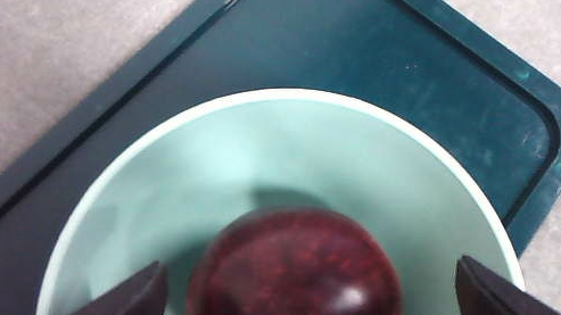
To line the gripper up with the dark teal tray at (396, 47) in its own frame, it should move 0.035 m right and 0.034 m up.
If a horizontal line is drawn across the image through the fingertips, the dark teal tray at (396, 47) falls above it.
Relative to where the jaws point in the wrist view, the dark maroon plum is 0.011 m down.
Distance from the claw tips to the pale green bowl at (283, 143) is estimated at 0.058 m.
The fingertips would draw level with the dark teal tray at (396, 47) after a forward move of 0.120 m.
